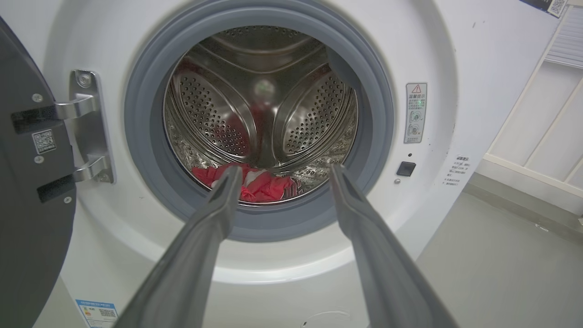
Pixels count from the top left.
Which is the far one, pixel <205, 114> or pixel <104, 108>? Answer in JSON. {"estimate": "pixel <205, 114>"}
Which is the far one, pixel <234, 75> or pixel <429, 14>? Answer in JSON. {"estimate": "pixel <234, 75>"}
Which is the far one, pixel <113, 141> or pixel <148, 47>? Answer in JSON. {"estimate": "pixel <113, 141>"}
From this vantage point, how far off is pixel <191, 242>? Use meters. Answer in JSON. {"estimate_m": 0.071}
